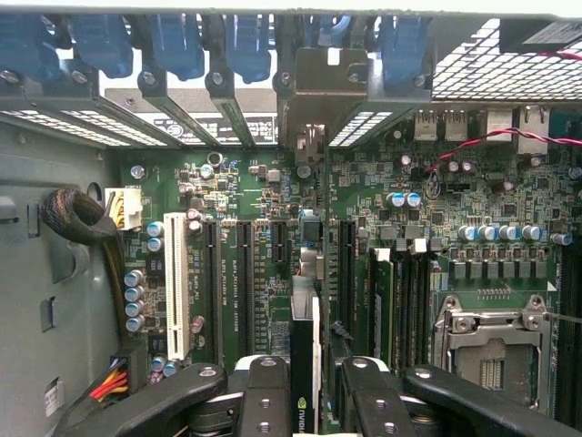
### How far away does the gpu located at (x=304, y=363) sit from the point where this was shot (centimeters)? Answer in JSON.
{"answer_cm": 12.1}

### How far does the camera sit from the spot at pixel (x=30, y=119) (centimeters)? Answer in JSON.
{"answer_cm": 13.2}

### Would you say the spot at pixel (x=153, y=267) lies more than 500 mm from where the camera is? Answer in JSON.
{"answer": false}

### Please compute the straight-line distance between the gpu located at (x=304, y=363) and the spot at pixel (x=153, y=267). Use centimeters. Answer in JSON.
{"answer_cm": 13.1}

